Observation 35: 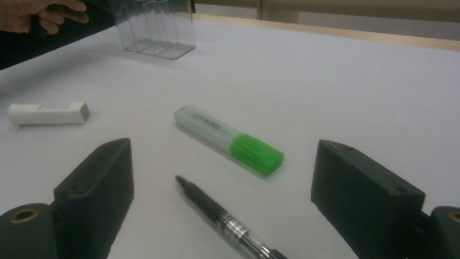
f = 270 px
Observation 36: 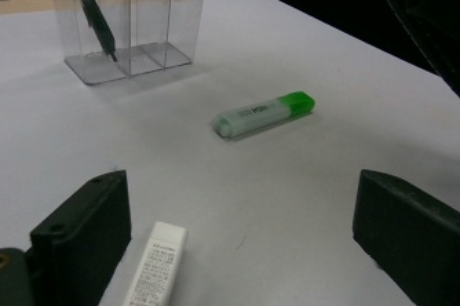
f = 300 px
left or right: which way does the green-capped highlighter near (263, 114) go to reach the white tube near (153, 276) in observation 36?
left
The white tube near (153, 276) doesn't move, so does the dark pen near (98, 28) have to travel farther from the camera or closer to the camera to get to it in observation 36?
closer
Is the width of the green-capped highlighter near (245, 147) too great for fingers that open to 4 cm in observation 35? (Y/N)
N
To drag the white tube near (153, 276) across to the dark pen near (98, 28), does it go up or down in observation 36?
up
